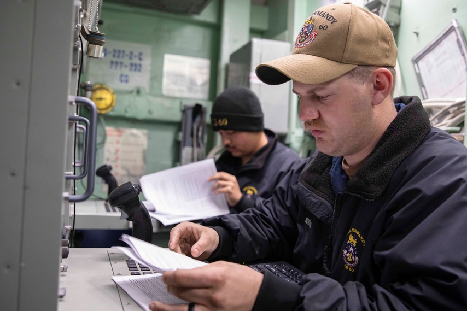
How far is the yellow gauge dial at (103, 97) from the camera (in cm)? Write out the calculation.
Edge pixels: (103, 84), (103, 114)
Real size ≈ 22.2 cm
Size in the image = 114 - 84 = 30 px
Focal length ≈ 400 px
Depth = focal length × real size / size in the image = 400 × 22.2 / 30 = 296.0 cm
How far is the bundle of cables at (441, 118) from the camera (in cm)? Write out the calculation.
Edge pixels: (422, 104), (465, 104)
Real size ≈ 17.8 cm
Size in the image = 465 - 422 = 43 px
Depth = focal length × real size / size in the image = 400 × 17.8 / 43 = 165.6 cm
